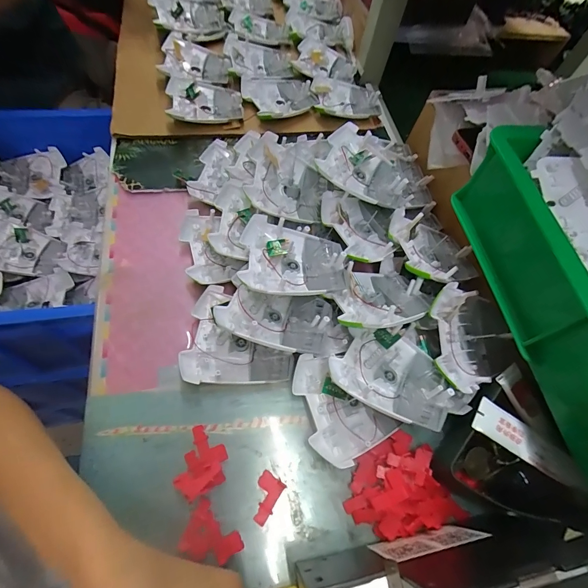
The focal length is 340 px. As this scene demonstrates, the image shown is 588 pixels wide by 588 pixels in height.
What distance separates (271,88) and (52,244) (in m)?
0.44

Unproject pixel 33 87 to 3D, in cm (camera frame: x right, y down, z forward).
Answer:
(-57.5, -45.5, 74.3)

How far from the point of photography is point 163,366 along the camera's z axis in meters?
0.34

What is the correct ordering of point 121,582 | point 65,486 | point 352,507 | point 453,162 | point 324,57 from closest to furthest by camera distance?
1. point 121,582
2. point 65,486
3. point 352,507
4. point 453,162
5. point 324,57

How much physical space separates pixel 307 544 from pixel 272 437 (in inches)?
3.46

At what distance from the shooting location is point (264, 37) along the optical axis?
60.8 centimetres

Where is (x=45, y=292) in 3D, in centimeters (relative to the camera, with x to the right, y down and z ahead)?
(-37.1, -0.2, 50.3)

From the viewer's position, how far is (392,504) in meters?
0.28

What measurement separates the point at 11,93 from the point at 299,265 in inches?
34.59

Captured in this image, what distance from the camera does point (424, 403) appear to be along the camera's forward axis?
12.02 inches

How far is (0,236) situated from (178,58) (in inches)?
15.48

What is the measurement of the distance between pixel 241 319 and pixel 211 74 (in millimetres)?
428

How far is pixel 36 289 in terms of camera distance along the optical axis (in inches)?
19.81

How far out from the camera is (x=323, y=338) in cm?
33.4

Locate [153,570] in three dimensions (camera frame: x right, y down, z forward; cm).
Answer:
(-7.9, 15.6, 19.0)

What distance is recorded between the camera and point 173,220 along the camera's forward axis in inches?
16.59

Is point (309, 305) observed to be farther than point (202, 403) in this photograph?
Yes

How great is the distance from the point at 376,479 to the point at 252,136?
411 millimetres

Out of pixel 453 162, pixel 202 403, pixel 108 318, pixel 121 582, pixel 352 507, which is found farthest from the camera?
pixel 453 162

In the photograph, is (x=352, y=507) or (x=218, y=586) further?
(x=352, y=507)

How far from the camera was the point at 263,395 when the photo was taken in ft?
1.09

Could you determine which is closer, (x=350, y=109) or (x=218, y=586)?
(x=218, y=586)

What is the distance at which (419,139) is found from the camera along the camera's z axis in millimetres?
480
